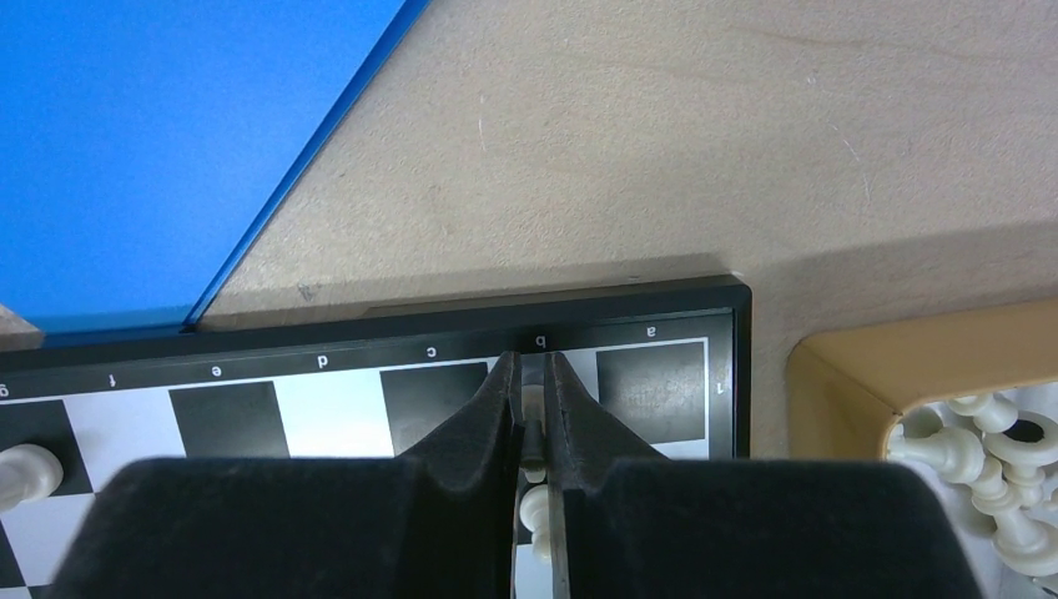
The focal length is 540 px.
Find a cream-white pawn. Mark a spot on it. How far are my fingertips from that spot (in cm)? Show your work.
Where the fingertips would meet: pixel (533, 363), depth ≈ 15.0 cm
Cream-white pawn: pixel (31, 468), depth ≈ 15.6 cm
Ahead = object depth - fingertip depth = 15.6 - 15.0 = 0.6 cm
Right of the fingertips ≈ -14.6 cm
Down from the fingertips ≈ 3.2 cm
Total distance = √(ahead² + right² + down²) = √(0.6² + (-14.6)² + 3.2²) = 15.0 cm
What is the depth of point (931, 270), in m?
0.17
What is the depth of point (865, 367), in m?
0.14
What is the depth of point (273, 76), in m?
0.14
